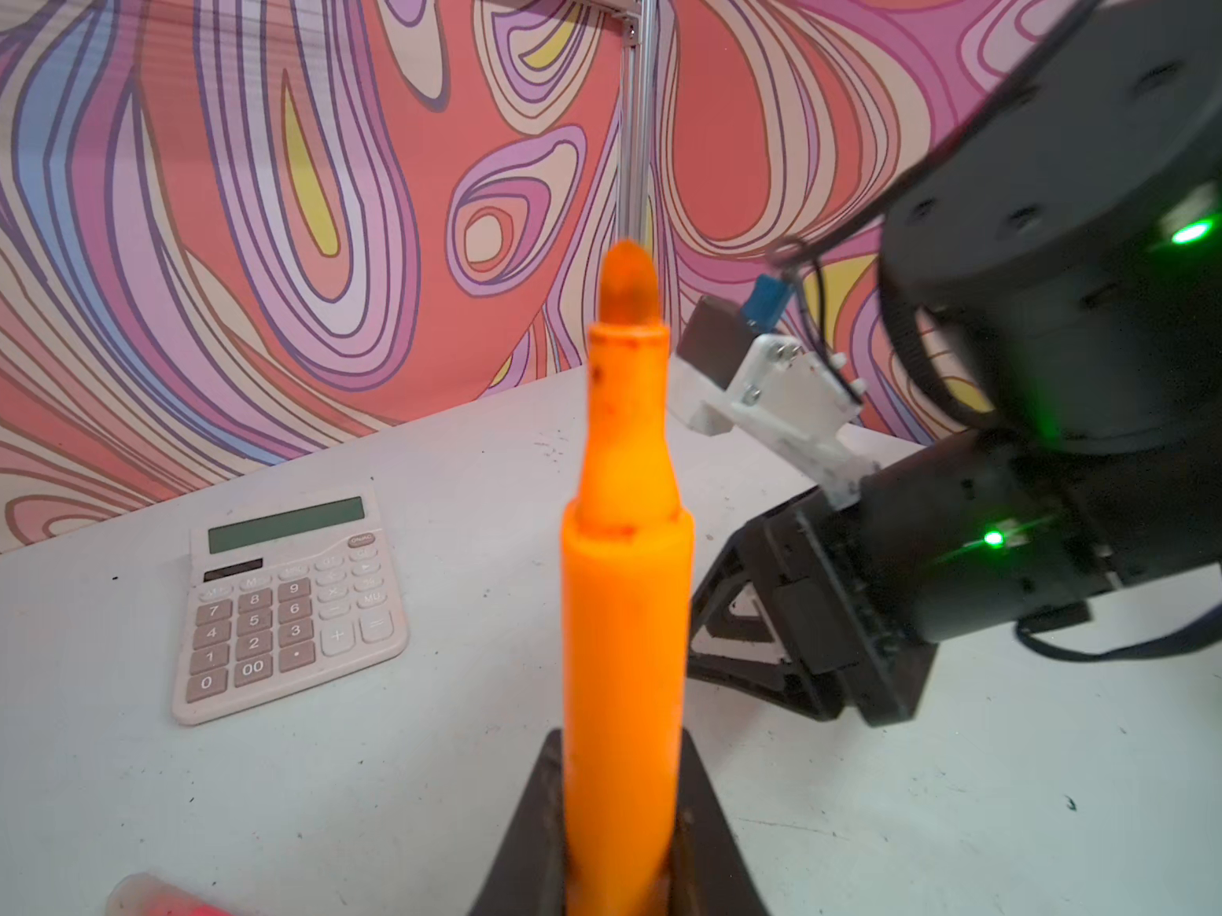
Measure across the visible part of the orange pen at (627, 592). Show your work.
True span ≈ 1.4 cm
Endpoints: (563, 592), (690, 592)
Span in pixels = 690 − 563 = 127 px
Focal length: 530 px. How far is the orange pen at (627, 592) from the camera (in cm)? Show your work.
Distance from the camera = focal length × true span / span in pixels = 530 × 1.4 / 127 = 5.8 cm
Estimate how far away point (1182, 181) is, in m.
0.082
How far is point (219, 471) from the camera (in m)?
0.525
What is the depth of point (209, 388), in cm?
50.2
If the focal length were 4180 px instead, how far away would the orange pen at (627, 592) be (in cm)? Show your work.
Distance from the camera = focal length × true span / span in pixels = 4180 × 1.4 / 127 = 46.1 cm
